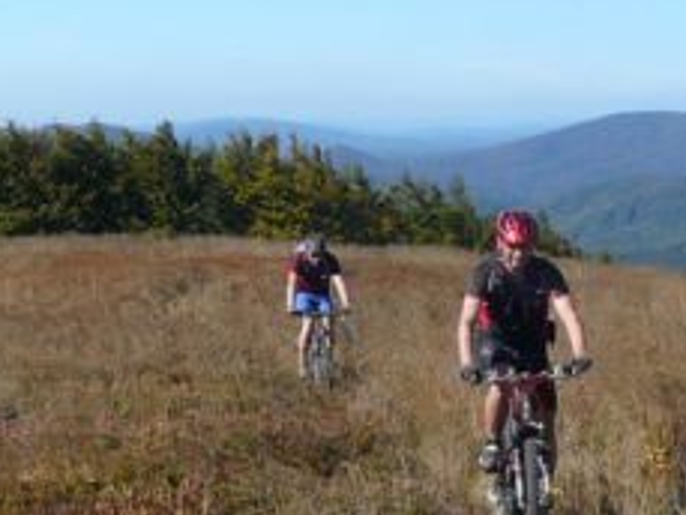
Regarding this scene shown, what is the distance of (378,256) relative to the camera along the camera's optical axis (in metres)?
39.1

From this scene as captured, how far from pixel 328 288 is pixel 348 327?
452cm

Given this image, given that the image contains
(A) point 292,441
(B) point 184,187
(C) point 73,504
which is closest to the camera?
(C) point 73,504

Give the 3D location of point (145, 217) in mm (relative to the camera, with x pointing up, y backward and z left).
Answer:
(2103, -66663, 10277)

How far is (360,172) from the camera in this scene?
261 ft

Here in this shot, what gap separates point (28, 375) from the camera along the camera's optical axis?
13922 millimetres

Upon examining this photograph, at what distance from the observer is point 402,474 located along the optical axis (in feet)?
34.9

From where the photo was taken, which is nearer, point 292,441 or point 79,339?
point 292,441

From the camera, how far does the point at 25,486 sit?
9.37 metres

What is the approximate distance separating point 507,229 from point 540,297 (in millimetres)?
580

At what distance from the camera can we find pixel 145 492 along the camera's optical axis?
9042mm

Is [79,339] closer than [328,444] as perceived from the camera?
No

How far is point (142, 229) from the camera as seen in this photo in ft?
216

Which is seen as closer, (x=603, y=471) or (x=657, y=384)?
(x=603, y=471)

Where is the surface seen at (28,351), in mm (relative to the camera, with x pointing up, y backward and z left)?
(-1154, -15533, 3843)

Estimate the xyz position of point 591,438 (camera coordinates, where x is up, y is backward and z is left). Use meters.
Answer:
(-1.56, -11.39, -2.12)

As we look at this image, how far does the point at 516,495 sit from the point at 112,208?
57589 mm

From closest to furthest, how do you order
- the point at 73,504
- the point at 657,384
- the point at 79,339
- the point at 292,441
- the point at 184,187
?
the point at 73,504 < the point at 292,441 < the point at 657,384 < the point at 79,339 < the point at 184,187

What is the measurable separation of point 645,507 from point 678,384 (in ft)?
13.5

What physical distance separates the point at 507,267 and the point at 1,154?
182 feet

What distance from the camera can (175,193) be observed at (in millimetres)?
67710

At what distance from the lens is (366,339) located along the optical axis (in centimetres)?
1864

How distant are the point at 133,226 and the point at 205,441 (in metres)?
55.7
